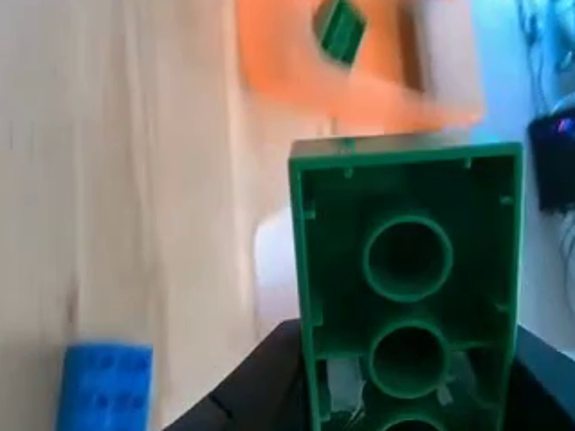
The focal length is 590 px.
| the green block @ column 336, row 24 distance from viewpoint | 40.5 cm |
| camera-to-surface at column 446, row 421 distance | 9.2 cm |
| viewer distance to the surface at column 58, row 186 | 27.2 cm |
| the surface at column 419, row 421 camera range | 9.1 cm |
| 3D dist the green block @ column 336, row 24 to the surface at column 561, row 123 | 269.3 cm |
| farther object (the surface at column 556, row 103 | the surface at column 179, row 330) | the surface at column 556, row 103 |
